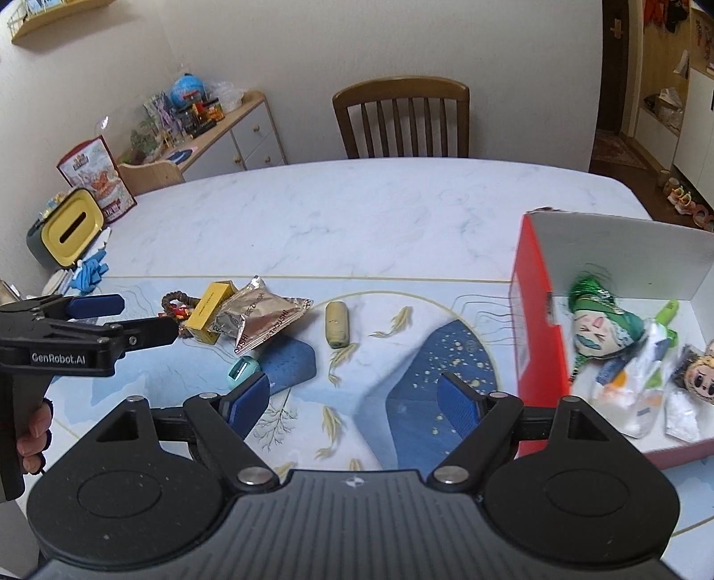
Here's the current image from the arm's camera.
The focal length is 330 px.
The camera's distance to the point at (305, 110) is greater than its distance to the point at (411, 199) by 66.0cm.
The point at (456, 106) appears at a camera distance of 90.7cm.
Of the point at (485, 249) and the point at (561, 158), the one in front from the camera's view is the point at (485, 249).
